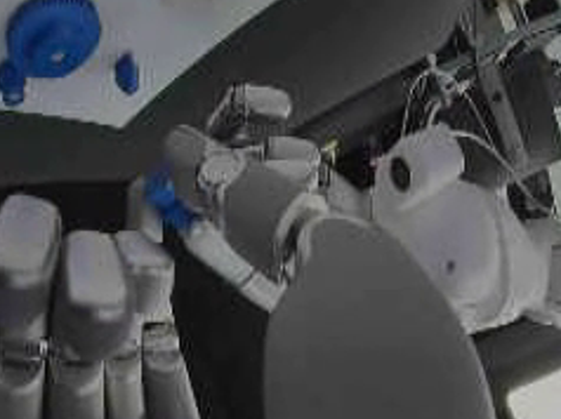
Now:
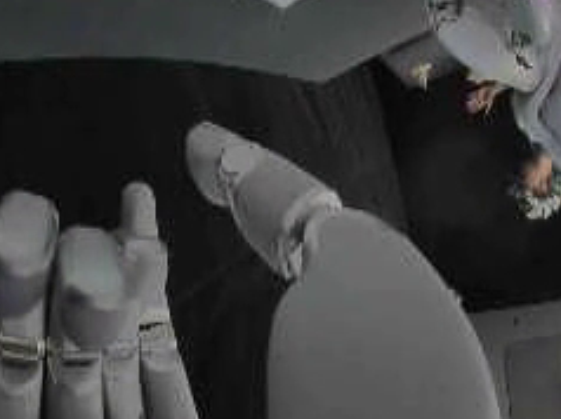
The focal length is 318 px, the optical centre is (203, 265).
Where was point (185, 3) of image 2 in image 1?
[3, 140]
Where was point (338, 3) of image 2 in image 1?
[190, 110]
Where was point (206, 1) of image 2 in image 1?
[26, 135]
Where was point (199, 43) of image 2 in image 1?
[40, 169]
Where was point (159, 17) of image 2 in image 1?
out of view
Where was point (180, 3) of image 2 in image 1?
out of view
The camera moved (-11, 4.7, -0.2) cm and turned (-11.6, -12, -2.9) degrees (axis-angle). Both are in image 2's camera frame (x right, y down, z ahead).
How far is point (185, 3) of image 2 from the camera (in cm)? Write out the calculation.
Match in image 1: (3, 140)
Lens distortion: too large to triangulate
Estimated depth ≈ 26.7 cm
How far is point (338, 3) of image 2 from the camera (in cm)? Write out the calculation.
Match in image 1: (190, 110)
Lens distortion: too large to triangulate
Estimated depth ≈ 35.1 cm
